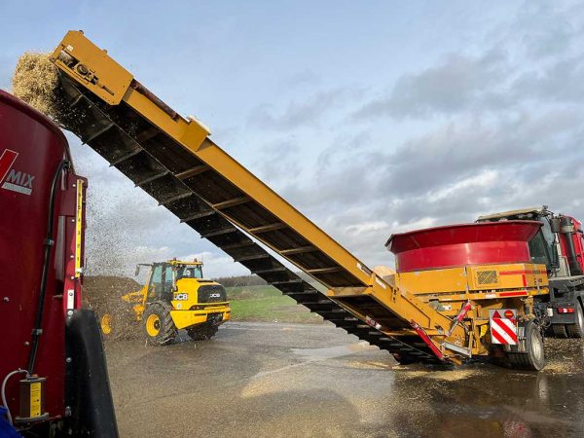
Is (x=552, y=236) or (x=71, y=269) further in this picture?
(x=552, y=236)

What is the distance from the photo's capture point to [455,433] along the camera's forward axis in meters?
4.59

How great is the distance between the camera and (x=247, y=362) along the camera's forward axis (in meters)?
9.27

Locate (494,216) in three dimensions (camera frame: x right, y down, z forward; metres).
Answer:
(4.85, -0.06, 10.98)

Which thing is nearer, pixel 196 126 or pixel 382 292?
pixel 196 126

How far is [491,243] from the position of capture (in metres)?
7.30

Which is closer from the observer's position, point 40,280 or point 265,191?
point 40,280

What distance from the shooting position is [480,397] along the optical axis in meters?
5.91

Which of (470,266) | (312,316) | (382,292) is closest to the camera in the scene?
(382,292)

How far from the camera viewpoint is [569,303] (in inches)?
392

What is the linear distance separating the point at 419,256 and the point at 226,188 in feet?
13.3

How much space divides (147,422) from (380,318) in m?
3.41

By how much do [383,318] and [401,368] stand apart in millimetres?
1807

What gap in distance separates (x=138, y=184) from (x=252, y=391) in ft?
11.3

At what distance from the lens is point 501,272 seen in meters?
7.24

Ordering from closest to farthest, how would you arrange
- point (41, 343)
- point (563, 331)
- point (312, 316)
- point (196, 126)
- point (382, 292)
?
point (41, 343), point (196, 126), point (382, 292), point (563, 331), point (312, 316)

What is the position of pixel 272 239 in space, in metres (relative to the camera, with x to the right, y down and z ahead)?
(-0.25, 0.27, 5.86)

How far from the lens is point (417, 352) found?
24.3 ft

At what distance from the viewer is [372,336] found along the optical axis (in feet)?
24.2

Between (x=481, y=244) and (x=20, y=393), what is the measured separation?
21.8 feet

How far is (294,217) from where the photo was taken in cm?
531

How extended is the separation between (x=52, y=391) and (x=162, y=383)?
212 inches

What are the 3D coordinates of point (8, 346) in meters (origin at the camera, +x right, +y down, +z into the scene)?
(-1.41, 0.64, 2.29)
